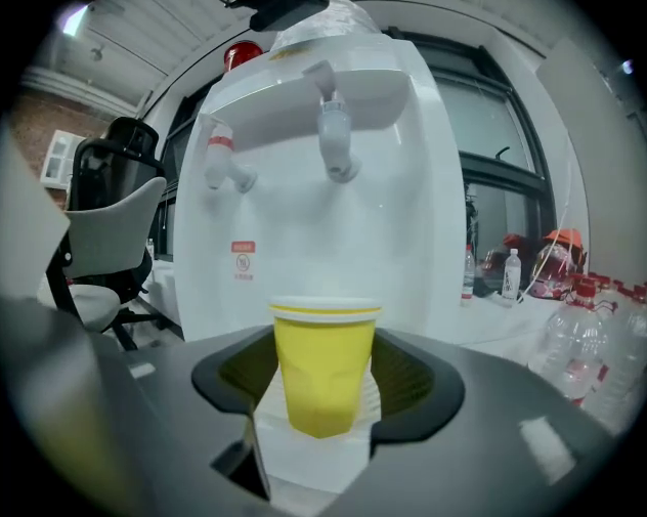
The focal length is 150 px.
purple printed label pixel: Purple printed label not visible
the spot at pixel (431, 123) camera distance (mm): 82
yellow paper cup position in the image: (319, 363)
